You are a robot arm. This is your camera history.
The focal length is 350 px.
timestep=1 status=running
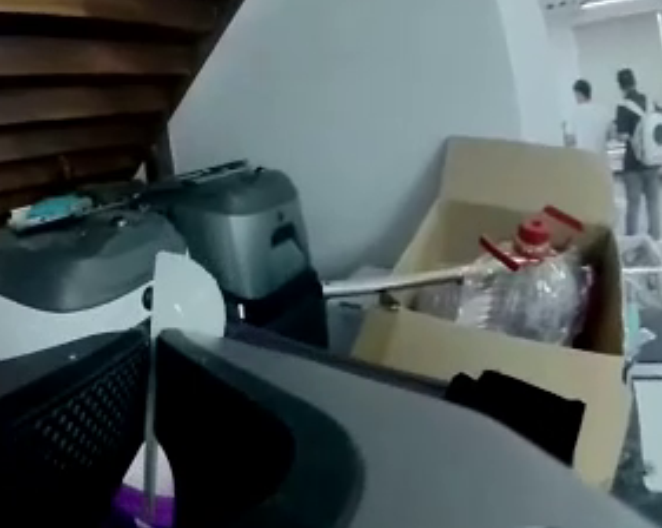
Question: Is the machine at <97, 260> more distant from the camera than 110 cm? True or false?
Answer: false

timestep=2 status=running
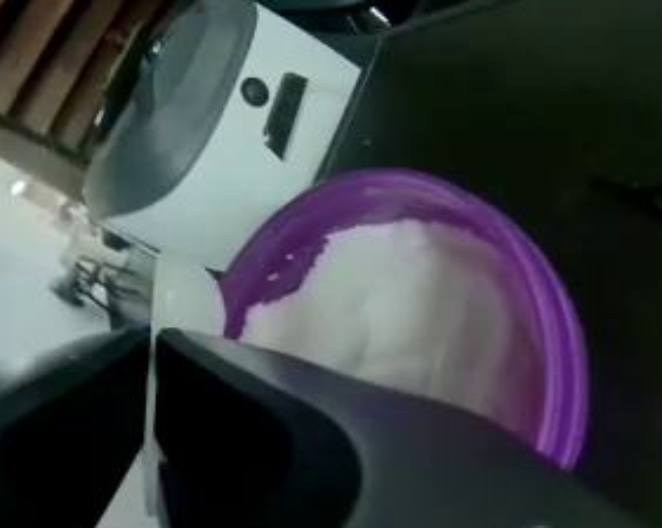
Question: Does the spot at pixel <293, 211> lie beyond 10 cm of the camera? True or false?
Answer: true

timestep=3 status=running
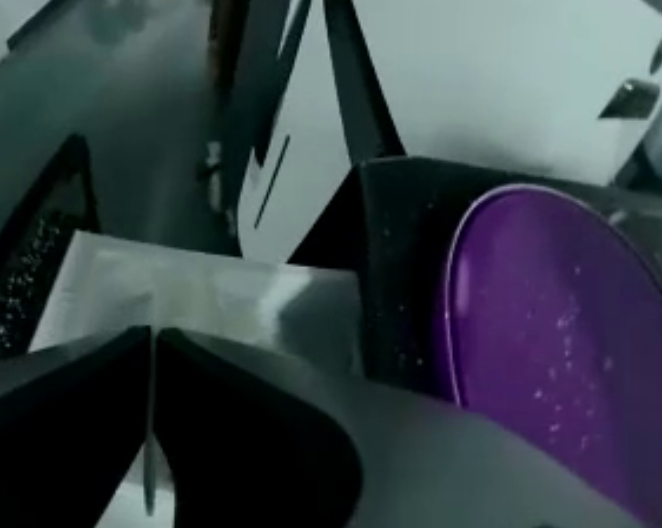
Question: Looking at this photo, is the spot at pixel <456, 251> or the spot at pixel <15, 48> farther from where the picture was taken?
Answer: spot at pixel <15, 48>

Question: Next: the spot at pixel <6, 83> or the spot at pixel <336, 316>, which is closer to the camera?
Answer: spot at pixel <336, 316>

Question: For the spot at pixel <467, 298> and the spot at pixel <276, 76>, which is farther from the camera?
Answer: spot at pixel <276, 76>

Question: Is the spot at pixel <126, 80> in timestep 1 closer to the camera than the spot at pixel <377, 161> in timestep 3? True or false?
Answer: false

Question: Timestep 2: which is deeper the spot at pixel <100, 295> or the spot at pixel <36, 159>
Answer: spot at pixel <100, 295>

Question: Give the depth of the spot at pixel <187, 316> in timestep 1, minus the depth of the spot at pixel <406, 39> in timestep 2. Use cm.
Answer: -29

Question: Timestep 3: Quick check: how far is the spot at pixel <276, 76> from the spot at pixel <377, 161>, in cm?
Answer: 46

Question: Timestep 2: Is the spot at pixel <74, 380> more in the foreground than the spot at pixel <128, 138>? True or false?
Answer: true

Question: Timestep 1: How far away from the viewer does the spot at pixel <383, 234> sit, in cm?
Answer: 156

